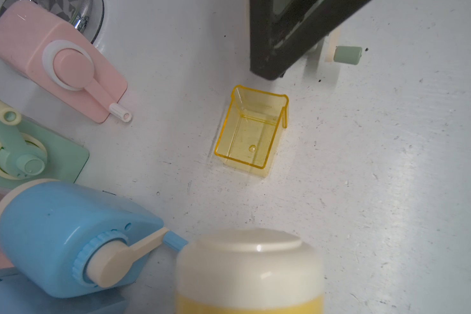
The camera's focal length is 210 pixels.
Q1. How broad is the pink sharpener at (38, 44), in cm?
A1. approx. 5.3 centimeters

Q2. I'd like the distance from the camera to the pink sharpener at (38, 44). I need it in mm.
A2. approx. 166 millimeters

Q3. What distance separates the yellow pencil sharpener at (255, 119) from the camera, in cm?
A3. approx. 20.3 centimeters

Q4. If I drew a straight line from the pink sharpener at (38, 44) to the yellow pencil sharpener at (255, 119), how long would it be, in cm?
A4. approx. 18.2 centimeters

